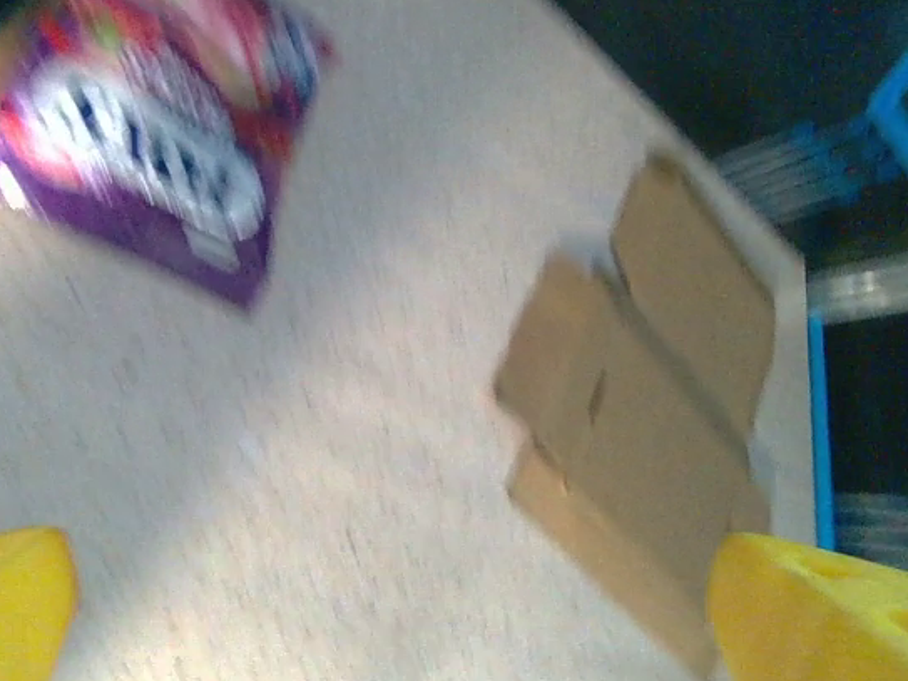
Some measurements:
Q: Looking at a transparency of this image from the side where it reads correctly, is the purple snack packet near (x=142, y=126) to the left or right?
A: left
Q: If the left and right halves of the photo were swapped, would the purple snack packet near (x=142, y=126) end up in the left half?
A: no
